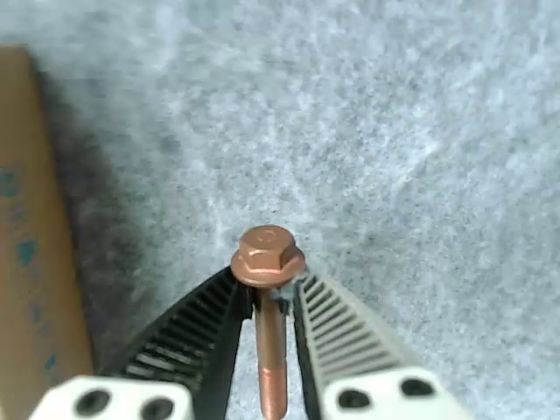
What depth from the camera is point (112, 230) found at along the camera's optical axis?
146 mm

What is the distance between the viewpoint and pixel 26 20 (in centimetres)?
11.6

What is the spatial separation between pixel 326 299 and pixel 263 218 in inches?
1.74

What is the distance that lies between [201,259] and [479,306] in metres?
0.106

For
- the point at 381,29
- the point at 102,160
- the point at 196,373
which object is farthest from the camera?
the point at 102,160

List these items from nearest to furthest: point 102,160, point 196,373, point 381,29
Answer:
point 196,373
point 381,29
point 102,160

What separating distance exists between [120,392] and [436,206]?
0.354 ft

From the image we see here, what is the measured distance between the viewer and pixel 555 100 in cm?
11.7

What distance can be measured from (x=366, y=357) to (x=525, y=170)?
85 millimetres

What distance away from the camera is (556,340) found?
0.498 feet

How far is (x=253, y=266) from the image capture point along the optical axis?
11.1 centimetres

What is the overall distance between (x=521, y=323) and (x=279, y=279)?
4.04 inches

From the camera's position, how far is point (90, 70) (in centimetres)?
12.2

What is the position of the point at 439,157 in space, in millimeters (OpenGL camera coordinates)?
(51, 17, -127)

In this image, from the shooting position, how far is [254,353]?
167 mm

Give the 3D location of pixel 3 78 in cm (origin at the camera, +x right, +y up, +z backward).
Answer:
(-7.7, 3.6, -10.9)

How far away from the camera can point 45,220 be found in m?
0.132

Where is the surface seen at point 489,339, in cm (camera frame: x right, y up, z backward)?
(8.2, -5.1, -15.4)

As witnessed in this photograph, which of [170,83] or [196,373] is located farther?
[170,83]

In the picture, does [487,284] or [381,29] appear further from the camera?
[487,284]

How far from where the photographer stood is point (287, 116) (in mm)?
124

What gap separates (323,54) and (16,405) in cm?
14.3
